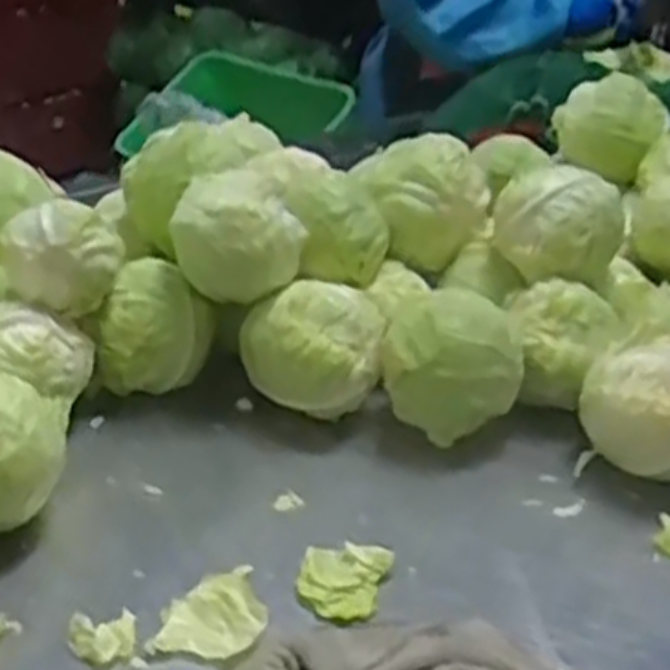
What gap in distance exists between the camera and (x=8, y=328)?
2.948 ft

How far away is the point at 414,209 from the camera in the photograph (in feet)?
3.50

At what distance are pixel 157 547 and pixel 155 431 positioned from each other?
0.19 m

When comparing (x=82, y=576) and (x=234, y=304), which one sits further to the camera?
(x=234, y=304)

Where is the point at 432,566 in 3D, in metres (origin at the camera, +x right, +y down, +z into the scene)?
(0.073, 0.174, 0.821)

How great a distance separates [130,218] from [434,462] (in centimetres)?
39.4

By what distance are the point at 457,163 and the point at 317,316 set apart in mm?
263

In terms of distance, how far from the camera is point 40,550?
785 millimetres

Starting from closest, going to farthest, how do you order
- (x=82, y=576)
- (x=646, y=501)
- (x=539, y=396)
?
(x=82, y=576), (x=646, y=501), (x=539, y=396)

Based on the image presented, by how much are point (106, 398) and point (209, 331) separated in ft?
0.38

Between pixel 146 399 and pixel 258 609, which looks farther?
pixel 146 399

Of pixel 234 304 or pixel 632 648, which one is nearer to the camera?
pixel 632 648

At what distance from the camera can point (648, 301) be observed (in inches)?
40.85

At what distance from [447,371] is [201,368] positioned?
0.24 meters

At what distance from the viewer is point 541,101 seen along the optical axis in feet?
4.73

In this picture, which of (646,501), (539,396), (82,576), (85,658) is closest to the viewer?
(85,658)

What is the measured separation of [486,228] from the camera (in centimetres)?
112.0

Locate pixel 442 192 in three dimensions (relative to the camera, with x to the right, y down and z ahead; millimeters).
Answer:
(106, -140, 1076)

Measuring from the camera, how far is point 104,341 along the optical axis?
3.168ft

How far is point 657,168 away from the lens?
1206 millimetres

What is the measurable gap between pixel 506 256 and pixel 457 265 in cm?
5.6

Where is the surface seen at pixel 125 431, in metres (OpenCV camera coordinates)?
(-0.191, 0.088, 0.977)

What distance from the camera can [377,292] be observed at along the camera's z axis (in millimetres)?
1055
